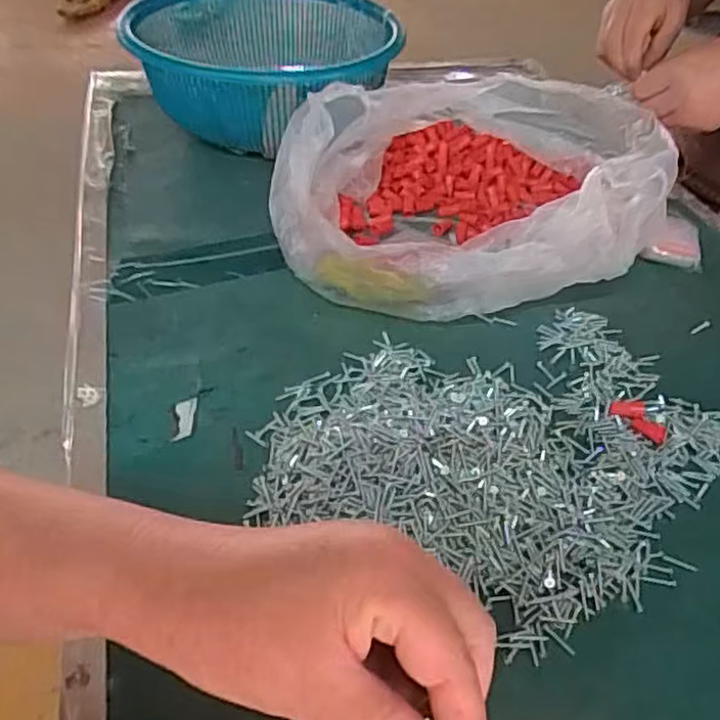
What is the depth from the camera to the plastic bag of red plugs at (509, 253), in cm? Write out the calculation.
Opposite edges: (269, 211), (673, 186)
Physical size across the line of sight: about 36.8 cm
Size in the image = sqrt((673 - 269)^2 + (211 - 186)^2) = 405 px
Focal length: about 710 px
Distance = focal length * physical size / size in the image = 710 * 36.8 / 405 = 64.5 cm
